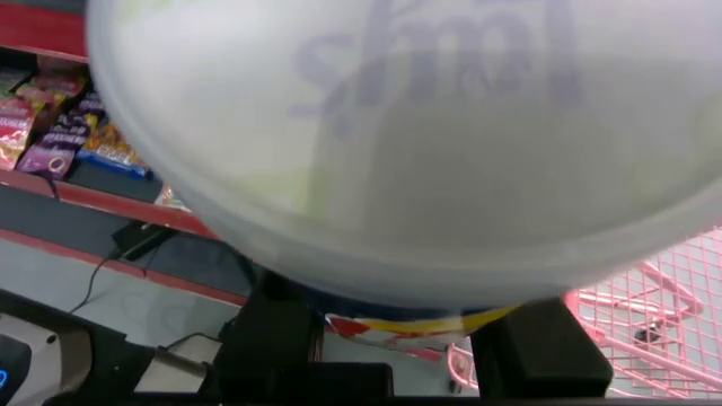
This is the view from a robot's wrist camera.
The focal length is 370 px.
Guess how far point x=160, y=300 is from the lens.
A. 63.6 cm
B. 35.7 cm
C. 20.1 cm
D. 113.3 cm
D
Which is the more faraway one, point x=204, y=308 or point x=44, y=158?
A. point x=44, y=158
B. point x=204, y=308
B
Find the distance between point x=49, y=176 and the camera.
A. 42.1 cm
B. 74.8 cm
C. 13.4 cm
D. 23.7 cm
B
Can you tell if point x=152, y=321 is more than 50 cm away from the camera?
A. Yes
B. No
A
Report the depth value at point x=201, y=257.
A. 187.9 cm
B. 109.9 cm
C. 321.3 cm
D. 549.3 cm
B
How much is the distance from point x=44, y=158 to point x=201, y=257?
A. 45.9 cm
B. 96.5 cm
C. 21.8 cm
A
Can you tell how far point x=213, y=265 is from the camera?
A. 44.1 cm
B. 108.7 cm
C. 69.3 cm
B
